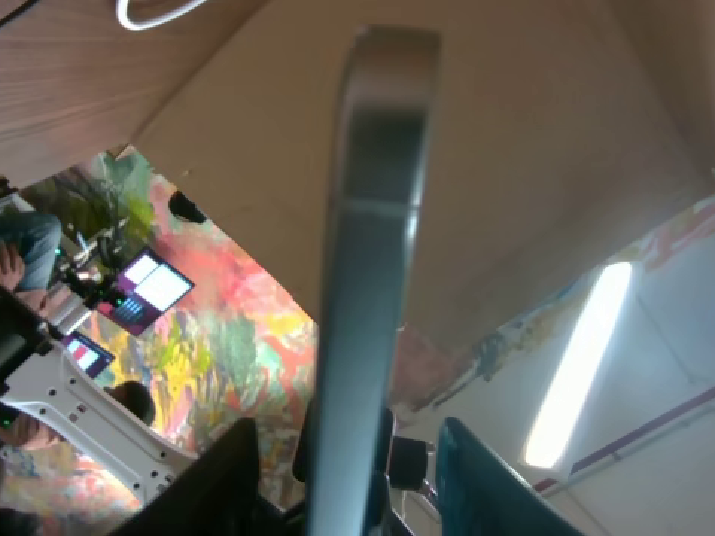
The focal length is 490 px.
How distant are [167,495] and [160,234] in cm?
265.7

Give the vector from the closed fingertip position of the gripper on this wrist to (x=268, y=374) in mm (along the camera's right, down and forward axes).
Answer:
(-556, 636, 2939)

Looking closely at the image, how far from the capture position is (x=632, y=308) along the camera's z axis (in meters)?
2.612

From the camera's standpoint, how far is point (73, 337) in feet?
8.437

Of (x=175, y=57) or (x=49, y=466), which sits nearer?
(x=175, y=57)

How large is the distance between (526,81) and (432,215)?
28.7 centimetres

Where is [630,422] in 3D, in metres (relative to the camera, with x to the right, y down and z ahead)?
(1.428, 0.805, 2.508)

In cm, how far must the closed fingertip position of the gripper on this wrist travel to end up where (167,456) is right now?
43.1

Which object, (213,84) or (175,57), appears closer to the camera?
(175,57)

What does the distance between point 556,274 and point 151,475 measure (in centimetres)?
84.4

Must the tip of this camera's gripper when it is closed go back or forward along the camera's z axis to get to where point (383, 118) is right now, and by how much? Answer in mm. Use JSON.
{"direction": "back", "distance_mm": 54}

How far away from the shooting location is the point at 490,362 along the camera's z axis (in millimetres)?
2878

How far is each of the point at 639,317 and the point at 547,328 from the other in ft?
1.572

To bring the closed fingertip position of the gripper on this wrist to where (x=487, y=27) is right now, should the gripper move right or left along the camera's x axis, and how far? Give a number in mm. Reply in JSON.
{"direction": "right", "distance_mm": 216}

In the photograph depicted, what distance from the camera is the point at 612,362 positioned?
2576mm

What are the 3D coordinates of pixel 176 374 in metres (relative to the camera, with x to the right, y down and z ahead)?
(-1.112, 0.654, 2.951)

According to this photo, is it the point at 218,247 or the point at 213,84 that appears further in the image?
the point at 218,247

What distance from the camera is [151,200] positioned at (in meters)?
2.420

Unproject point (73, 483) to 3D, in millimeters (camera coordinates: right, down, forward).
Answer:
(-1655, 1255, 2772)

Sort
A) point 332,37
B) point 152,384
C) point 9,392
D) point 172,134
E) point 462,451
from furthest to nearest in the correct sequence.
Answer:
point 152,384 → point 172,134 → point 332,37 → point 9,392 → point 462,451

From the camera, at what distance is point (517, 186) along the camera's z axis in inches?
36.10

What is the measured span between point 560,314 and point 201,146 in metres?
2.480

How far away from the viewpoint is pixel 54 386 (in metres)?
0.434

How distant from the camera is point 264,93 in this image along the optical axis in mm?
846

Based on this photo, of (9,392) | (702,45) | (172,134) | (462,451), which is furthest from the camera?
(172,134)

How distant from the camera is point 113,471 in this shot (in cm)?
43.3

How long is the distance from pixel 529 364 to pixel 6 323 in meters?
2.775
